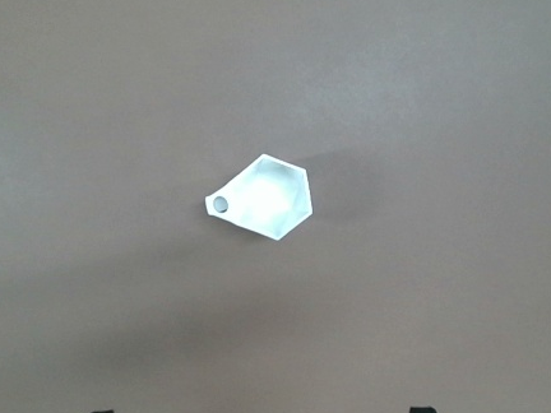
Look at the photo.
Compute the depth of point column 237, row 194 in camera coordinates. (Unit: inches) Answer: Around 23.1 inches.
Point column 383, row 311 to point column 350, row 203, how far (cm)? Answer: Around 14.2 centimeters.
